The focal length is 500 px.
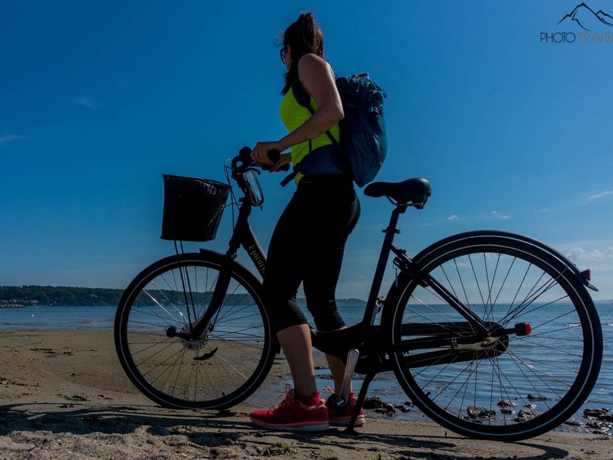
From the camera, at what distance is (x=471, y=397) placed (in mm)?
4550

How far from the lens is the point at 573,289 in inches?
96.1

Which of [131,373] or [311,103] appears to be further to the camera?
[131,373]

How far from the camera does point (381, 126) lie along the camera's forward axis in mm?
2592

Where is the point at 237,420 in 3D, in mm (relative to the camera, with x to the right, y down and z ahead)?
(-397, 1097, 2863)

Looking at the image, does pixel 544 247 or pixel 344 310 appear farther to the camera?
pixel 344 310

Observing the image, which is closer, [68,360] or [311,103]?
[311,103]

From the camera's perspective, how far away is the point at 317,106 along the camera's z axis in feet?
8.31

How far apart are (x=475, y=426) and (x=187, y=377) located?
291 centimetres

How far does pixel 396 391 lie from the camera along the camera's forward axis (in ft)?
15.6

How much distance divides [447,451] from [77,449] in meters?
1.56

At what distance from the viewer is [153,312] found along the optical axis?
339 centimetres

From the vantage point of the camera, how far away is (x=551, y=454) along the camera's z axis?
7.52ft

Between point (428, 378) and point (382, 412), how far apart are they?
199 cm

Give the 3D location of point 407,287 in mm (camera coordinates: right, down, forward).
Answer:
(546, 313, 2700)

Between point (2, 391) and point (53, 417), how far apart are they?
1.05 m

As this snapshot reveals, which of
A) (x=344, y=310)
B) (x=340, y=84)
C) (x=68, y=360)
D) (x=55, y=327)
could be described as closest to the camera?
(x=340, y=84)

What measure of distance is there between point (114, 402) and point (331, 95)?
8.33 ft

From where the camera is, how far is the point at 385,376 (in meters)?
5.70

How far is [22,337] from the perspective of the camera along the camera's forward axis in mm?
9810

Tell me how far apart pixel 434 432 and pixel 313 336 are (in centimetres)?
90

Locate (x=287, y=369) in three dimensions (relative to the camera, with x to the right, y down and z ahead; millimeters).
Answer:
(-229, 1643, 5883)

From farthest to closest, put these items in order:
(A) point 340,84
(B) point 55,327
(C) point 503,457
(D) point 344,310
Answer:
1. (D) point 344,310
2. (B) point 55,327
3. (A) point 340,84
4. (C) point 503,457
